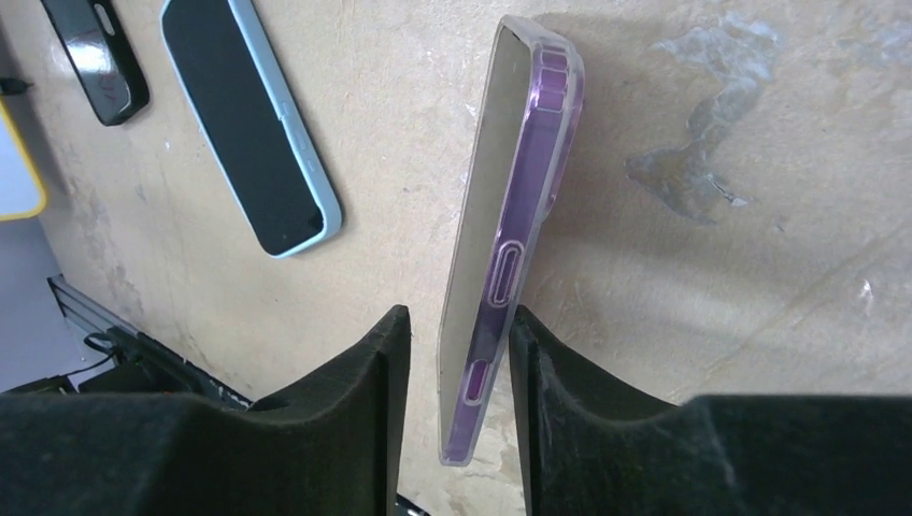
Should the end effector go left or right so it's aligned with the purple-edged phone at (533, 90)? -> right
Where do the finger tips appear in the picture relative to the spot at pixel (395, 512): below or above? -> above
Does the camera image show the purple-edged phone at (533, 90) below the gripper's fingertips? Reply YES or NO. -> NO
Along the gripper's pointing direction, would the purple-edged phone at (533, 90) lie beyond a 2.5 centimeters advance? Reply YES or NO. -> NO
